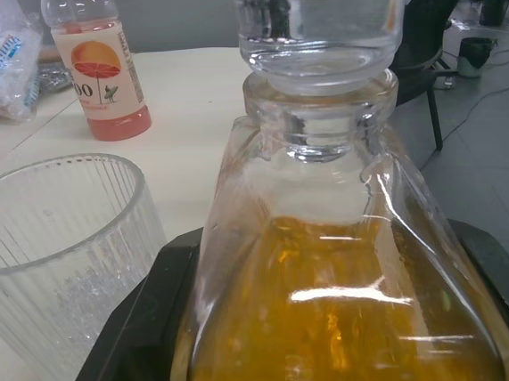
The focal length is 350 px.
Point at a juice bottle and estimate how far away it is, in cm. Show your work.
Position in the image: (80, 12)
Endpoints: (69, 68), (126, 44)
Apparent size = sqrt((126 - 69)**2 + (68 - 44)**2) = 62 px
Physical size ~ 5.8 cm
Distance from the camera = focal length * physical size / apparent size = 350 * 5.8 / 62 = 32.7 cm
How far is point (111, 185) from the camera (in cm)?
15.5
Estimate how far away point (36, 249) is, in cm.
14.4
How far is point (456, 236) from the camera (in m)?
0.070
